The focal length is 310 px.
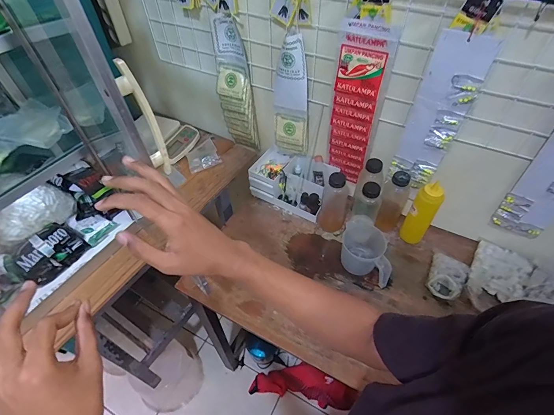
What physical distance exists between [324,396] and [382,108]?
1093 mm

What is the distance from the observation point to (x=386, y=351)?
14.69 inches

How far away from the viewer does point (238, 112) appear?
0.871 meters

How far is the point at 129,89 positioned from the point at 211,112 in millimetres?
697

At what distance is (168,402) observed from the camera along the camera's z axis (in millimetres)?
1223

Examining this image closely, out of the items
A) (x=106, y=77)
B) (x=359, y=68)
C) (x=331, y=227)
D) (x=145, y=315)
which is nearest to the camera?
(x=106, y=77)

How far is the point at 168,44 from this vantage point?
0.883m

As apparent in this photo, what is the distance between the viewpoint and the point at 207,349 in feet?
4.470

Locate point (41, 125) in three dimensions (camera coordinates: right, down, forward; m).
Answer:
(-0.475, -0.166, 0.633)

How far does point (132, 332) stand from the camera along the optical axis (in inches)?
42.58

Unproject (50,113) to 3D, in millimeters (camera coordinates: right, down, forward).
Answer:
(-467, -195, 648)

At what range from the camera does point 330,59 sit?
687 millimetres

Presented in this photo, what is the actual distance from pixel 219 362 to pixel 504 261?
111.0cm

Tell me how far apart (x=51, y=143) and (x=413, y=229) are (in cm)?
83.3

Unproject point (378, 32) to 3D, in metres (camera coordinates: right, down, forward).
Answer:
(0.194, -0.333, 0.599)

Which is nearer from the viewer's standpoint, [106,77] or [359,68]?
[106,77]

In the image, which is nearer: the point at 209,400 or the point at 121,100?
the point at 121,100

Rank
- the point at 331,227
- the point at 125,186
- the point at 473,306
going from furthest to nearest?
the point at 331,227 → the point at 473,306 → the point at 125,186

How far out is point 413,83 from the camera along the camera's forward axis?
2.128 feet

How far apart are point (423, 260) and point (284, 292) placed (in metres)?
0.572

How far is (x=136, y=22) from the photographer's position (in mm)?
879

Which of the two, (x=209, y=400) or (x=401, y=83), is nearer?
(x=401, y=83)

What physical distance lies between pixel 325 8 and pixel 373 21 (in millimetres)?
106
